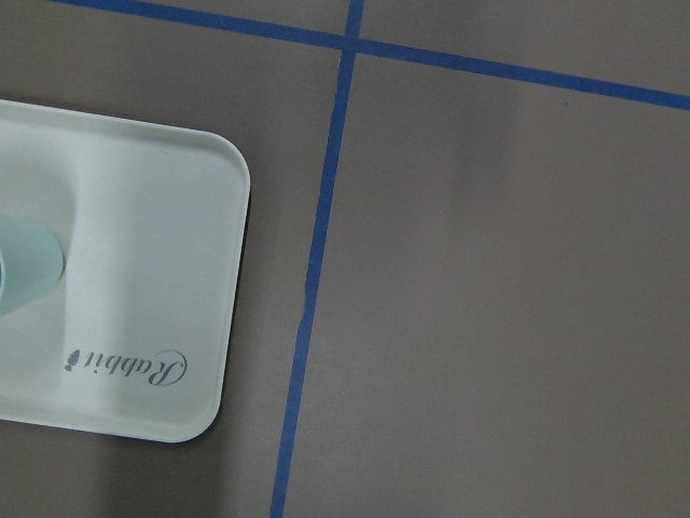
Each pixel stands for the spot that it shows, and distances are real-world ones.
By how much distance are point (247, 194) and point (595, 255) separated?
0.261 meters

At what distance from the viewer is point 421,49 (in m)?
0.359

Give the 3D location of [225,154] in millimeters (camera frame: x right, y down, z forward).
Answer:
(-85, -73, 356)

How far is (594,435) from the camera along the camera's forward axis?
1.252 feet

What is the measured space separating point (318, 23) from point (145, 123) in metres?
0.142

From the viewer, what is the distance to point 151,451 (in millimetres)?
373

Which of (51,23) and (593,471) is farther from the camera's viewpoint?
(593,471)

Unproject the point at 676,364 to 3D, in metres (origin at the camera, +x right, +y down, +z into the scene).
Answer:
(0.254, 0.082, 0.379)

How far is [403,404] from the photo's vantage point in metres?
0.376

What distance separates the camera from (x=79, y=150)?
0.354m

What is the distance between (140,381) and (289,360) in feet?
0.361

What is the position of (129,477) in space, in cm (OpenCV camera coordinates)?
(-16.2, 16.6, 37.3)

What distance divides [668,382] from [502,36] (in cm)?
29.0

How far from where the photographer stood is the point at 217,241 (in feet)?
1.185

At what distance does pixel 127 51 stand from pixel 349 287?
232 millimetres

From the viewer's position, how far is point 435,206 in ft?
1.203

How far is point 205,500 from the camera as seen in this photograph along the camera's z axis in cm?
37.6

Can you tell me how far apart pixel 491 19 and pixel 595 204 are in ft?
0.509

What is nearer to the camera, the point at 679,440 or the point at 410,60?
the point at 410,60

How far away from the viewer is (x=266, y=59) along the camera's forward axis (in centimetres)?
35.6
